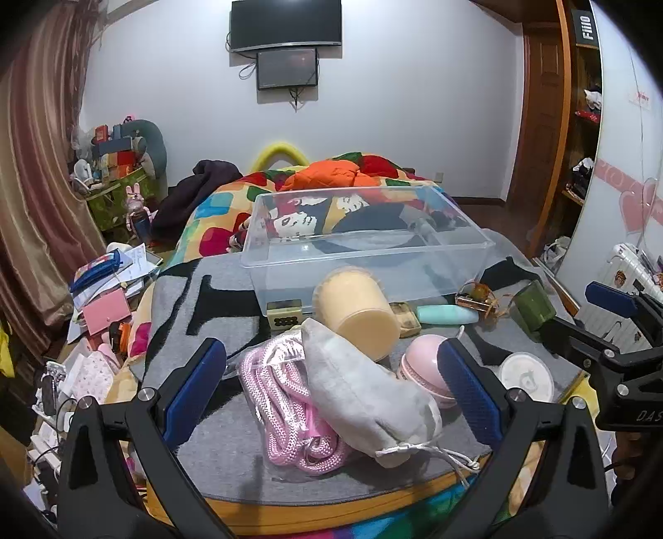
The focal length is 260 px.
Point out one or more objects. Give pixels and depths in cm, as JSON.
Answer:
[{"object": "grey pouch", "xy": [365, 386], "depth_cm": 11.7}]

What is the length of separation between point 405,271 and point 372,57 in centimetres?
181.6

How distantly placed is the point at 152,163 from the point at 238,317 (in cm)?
170.1

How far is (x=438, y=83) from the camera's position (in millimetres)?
1445

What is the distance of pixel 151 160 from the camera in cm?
128.3

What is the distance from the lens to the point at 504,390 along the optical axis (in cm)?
6.3

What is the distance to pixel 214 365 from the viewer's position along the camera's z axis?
0.302 feet

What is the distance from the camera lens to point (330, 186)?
52.8 centimetres

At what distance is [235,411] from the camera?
16.9 cm

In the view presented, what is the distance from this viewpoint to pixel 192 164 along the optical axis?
1543 mm

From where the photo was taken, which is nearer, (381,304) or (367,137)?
(381,304)

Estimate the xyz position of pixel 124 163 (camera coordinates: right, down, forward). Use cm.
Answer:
(-131.6, -65.9, 110.5)

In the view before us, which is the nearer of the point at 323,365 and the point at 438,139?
the point at 323,365

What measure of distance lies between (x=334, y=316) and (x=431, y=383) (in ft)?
0.277

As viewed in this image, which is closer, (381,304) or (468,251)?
(381,304)

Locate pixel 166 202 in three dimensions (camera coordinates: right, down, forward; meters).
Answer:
(-0.636, -0.253, 0.808)

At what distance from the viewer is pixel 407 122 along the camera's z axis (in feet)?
5.384

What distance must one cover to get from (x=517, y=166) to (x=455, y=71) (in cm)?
106.4
